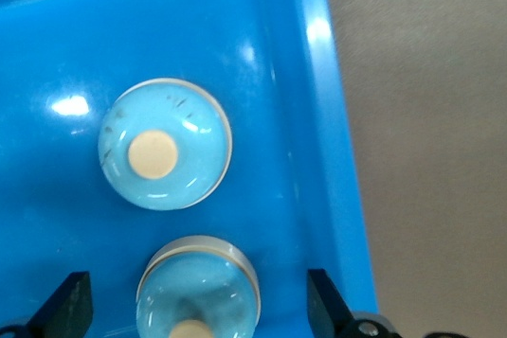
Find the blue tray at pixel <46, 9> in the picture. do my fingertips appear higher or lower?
lower
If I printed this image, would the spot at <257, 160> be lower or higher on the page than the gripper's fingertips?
higher
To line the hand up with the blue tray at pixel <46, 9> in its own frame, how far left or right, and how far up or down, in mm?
78 mm to the left, then 124 mm up
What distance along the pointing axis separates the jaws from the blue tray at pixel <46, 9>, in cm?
3.6 cm
